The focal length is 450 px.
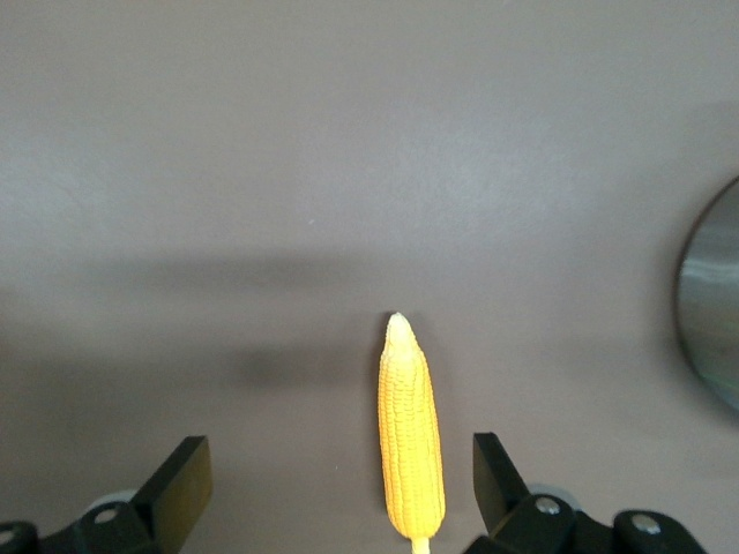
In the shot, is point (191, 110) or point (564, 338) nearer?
point (191, 110)

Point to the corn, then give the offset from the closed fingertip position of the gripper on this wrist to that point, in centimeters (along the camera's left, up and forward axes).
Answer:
(411, 444), offset (-4.0, -6.5, 17.0)

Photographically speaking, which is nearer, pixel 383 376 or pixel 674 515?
pixel 383 376

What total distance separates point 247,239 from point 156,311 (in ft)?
0.321

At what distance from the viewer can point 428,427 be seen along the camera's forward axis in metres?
0.340

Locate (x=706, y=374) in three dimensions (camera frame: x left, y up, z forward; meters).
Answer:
(-0.256, -0.074, 0.340)

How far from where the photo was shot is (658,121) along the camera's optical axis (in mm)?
348

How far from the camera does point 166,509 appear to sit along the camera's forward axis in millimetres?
118

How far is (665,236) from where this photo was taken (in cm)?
35.9

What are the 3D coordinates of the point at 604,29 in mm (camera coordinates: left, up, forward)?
(-178, 192, 339)

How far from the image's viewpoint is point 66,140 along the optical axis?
352mm

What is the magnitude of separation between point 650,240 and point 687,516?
24.7 centimetres

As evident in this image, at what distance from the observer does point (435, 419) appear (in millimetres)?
350

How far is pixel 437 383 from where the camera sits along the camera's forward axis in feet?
1.239

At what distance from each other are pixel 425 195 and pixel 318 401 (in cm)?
19.3

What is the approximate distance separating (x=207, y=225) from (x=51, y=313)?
0.501 ft

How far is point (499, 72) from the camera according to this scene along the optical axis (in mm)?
344

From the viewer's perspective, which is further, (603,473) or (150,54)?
(603,473)
